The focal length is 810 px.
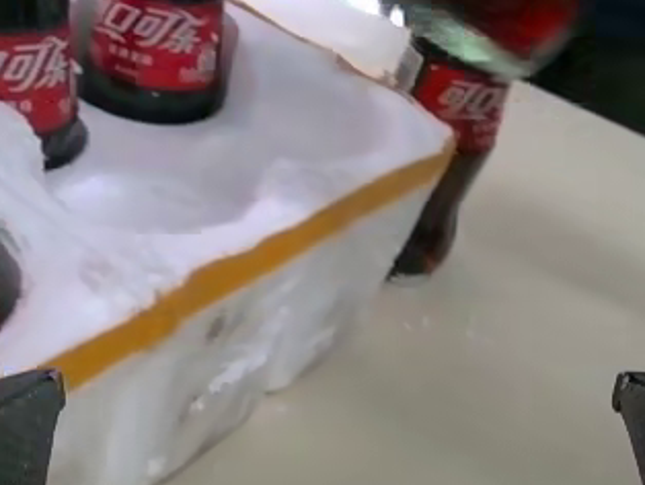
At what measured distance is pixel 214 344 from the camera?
23.6 cm

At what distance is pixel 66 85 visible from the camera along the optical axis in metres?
0.271

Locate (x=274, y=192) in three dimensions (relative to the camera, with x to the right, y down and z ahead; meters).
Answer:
(-0.015, -0.015, 0.252)

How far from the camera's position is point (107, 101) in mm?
315

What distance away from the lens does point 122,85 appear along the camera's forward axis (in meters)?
0.312

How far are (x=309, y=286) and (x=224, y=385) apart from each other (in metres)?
0.045

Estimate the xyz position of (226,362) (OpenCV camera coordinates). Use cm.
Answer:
(-3.0, 3.8, 25.3)

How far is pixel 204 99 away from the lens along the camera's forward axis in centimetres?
32.5

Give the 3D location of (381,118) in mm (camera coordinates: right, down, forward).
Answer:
(22, -46, 317)

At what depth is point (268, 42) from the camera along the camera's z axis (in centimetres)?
34.4

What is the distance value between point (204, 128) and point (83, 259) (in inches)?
5.27

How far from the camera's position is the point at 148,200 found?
0.271 meters

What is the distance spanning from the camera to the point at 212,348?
0.776 ft

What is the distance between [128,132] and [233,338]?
10.5cm

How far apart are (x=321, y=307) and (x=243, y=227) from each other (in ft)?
0.258

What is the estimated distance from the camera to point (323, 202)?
0.250m

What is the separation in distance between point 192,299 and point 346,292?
0.360 ft

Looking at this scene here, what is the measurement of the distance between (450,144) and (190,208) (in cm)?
10.3
